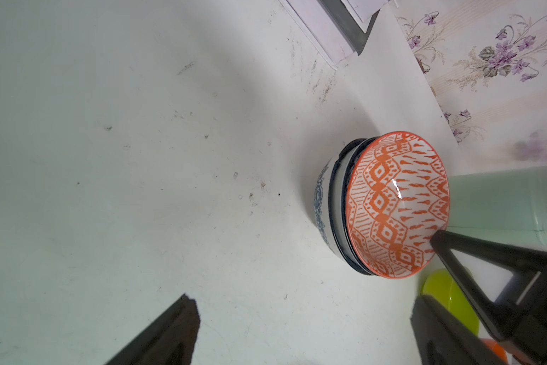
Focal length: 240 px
Quick one: depth of the orange-white leaf-patterned bowl at pixel (397, 199)? I need it in centimetres. Answer: approximately 24.4 cm
Could you work out how far sideways the hand must move to line up with the orange-white leaf-patterned bowl at pixel (397, 199)? I need it in centimetres. Answer: right by 9.2 cm
